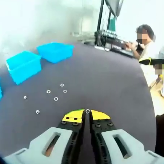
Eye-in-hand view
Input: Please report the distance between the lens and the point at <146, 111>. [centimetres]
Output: 13.8 cm or so.
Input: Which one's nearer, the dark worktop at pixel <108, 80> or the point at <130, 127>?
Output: The closer one is the point at <130, 127>.
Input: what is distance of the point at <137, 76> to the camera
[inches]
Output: It's 11.0 in away.
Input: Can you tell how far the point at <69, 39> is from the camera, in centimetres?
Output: The point at <69, 39> sits about 75.7 cm away.
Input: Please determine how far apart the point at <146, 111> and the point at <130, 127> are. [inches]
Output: It comes to 3.1 in.
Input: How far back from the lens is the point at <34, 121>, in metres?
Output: Around 0.114 m.
